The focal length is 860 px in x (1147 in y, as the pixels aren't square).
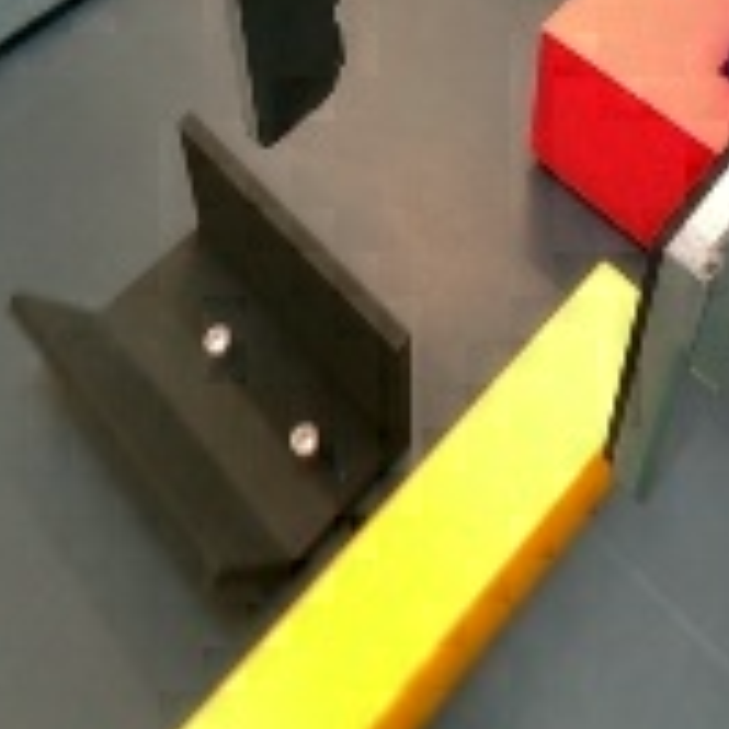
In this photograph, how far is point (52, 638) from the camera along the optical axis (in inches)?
11.51

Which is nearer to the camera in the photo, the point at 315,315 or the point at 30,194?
the point at 315,315

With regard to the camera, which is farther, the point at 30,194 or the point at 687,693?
the point at 30,194

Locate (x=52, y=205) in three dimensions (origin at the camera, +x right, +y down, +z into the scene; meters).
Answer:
(-0.138, -0.052, 0.388)

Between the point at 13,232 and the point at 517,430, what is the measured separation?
9.28 inches

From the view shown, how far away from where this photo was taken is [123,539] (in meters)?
0.308

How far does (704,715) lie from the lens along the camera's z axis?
0.266m

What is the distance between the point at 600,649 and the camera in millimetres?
278

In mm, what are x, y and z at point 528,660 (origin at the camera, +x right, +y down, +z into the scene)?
(55, 74, 278)

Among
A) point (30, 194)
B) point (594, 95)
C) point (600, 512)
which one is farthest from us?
point (30, 194)

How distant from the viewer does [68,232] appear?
380mm

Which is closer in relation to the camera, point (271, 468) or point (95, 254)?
point (271, 468)

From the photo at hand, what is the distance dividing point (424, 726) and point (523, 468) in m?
0.070

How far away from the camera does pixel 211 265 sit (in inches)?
14.06

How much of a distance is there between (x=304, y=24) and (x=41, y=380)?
8.03 inches

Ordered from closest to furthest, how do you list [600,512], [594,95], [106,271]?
[600,512] < [594,95] < [106,271]

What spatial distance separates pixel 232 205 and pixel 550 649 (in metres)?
0.168

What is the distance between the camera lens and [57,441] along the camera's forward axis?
32.9 cm

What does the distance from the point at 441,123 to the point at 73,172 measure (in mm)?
168

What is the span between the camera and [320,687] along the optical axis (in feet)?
0.787

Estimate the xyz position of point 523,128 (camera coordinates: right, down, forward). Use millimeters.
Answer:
(73, -81, 395)

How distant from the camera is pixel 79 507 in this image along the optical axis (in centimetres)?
31.6

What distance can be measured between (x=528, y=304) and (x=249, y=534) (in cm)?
13.6
